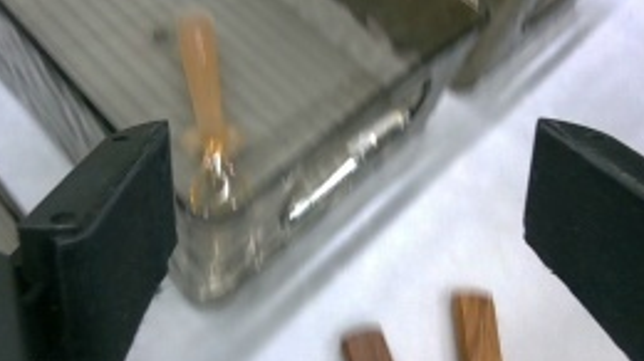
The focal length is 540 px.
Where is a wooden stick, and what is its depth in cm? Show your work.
Location: (471, 305)
Endpoints: (458, 355), (500, 350)
Span in the image = sqrt((500 - 458)^2 + (355 - 350)^2) = 42 px
True span ≈ 1.6 cm
Depth = focal length * true span / span in the image = 540 * 1.6 / 42 = 20.6 cm
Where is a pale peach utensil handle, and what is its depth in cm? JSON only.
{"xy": [199, 45], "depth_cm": 26.6}
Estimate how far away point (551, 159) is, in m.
0.091
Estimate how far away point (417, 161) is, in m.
0.266
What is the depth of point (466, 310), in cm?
21.2
